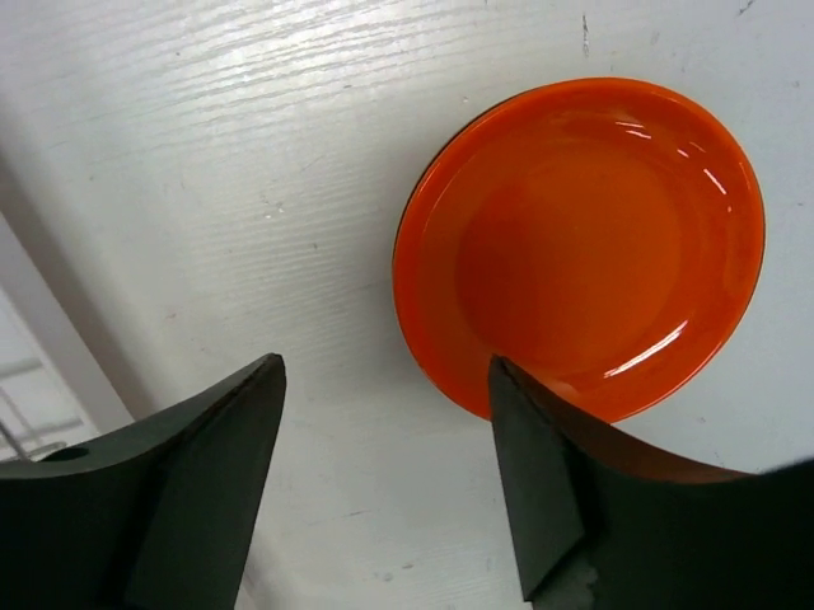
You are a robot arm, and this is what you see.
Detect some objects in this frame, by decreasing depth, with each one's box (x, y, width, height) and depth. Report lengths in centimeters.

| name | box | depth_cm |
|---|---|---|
| white dish rack | [0, 216, 132, 247] | 23.9 |
| orange plate | [393, 79, 371, 343] | 21.9 |

